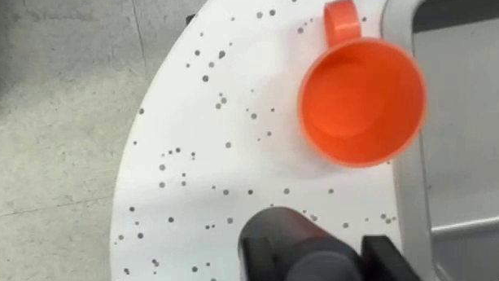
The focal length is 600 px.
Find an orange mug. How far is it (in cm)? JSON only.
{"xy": [362, 90], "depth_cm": 29.7}
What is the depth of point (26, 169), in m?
0.88
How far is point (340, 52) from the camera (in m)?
0.27
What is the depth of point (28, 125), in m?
0.86
